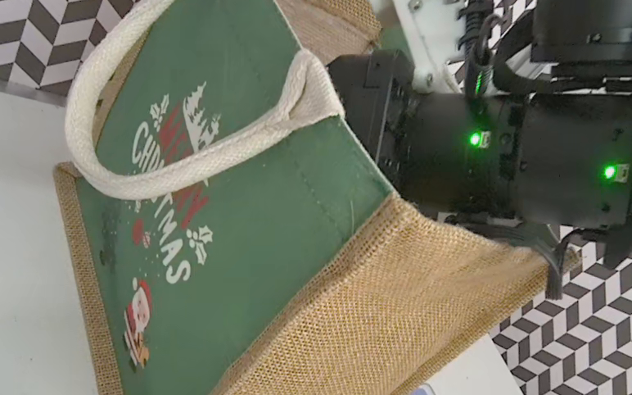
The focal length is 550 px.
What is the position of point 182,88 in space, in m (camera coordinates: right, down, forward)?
(-0.075, -0.055, 0.306)

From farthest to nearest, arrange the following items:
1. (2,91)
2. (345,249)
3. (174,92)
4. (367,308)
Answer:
(2,91), (174,92), (367,308), (345,249)

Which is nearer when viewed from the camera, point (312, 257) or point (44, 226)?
point (312, 257)

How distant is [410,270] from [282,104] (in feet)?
0.267

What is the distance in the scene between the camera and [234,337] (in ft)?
0.813

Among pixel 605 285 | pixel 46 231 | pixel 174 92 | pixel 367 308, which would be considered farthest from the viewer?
pixel 605 285

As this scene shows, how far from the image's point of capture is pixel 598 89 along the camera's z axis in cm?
26.4

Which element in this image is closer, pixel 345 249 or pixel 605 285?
pixel 345 249

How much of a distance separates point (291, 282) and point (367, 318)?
0.135ft

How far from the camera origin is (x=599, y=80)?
9.51 inches

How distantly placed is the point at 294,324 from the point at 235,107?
0.104 meters

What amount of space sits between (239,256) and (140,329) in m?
0.104

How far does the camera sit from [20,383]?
29.7cm

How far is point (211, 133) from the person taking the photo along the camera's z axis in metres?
0.278

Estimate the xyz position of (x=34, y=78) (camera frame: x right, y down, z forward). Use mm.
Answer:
(-243, -94, 467)

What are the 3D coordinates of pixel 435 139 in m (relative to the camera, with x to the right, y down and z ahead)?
(0.055, -0.023, 0.266)

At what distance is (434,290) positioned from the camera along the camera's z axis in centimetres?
24.6

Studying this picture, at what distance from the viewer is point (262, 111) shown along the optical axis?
253mm

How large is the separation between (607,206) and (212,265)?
0.568ft

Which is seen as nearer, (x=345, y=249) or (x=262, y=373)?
(x=345, y=249)

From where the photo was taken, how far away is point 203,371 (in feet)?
0.861

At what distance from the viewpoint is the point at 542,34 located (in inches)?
9.59
